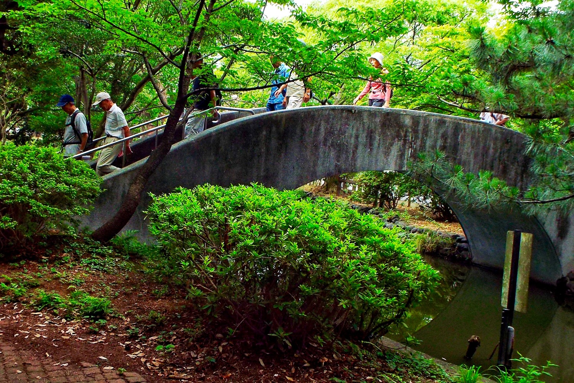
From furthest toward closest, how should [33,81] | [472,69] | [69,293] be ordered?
[472,69]
[33,81]
[69,293]

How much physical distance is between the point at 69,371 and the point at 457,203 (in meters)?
9.39

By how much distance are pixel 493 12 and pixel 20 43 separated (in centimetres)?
1377

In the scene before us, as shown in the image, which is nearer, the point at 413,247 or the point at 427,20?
the point at 413,247

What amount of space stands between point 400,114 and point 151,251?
5778mm

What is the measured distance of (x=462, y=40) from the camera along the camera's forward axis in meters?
13.9

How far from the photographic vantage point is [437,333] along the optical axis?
877 centimetres

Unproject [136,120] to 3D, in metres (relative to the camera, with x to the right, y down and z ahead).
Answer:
(-4.23, -1.98, 14.30)

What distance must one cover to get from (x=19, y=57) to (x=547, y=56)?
30.7 ft

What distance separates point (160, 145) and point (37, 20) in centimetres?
361

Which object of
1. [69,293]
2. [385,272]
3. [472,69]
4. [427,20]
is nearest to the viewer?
[385,272]

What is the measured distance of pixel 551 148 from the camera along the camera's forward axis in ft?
25.7

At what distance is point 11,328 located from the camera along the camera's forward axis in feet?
12.5

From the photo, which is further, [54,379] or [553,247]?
[553,247]

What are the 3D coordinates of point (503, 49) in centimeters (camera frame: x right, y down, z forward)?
(317, -207, 748)

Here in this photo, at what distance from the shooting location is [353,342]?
14.0ft

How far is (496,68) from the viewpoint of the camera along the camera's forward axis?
25.0 feet

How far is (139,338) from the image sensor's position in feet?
13.0

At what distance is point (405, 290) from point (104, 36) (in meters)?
8.04

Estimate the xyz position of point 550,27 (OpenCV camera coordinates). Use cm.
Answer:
(364, -226, 707)

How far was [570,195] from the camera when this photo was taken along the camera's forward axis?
25.4ft

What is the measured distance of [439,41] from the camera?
48.0 feet

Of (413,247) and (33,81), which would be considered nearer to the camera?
(413,247)
